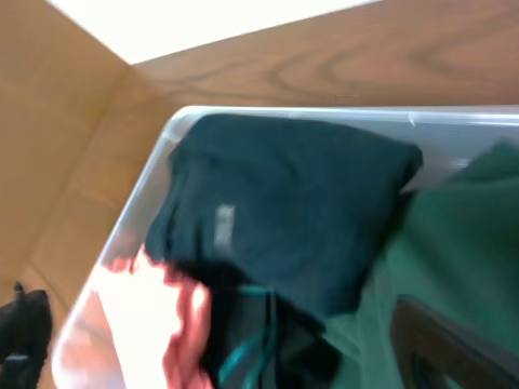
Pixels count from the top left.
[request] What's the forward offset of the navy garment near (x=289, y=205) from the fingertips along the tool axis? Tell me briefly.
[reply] Close to 11.4 cm.
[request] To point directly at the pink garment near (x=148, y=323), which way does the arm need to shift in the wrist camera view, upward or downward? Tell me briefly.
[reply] It's down.
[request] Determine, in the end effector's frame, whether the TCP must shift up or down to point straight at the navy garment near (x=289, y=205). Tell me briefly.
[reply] It's down.
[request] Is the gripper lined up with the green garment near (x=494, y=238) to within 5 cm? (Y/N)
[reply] N.
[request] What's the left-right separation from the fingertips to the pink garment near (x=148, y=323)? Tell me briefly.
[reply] About 5.2 cm left, I think.
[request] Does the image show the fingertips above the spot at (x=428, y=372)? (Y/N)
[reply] Y.
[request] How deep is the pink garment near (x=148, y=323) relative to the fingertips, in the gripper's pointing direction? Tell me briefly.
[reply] About 11.6 cm, forward only.
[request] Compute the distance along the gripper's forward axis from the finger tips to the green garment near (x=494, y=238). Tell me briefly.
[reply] That'd be 5.5 cm.
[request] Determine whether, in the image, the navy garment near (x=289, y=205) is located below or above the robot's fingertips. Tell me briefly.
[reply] In the image, the navy garment near (x=289, y=205) is above the robot's fingertips.
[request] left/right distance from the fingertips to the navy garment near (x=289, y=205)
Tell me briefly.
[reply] Close to 4.0 cm right.
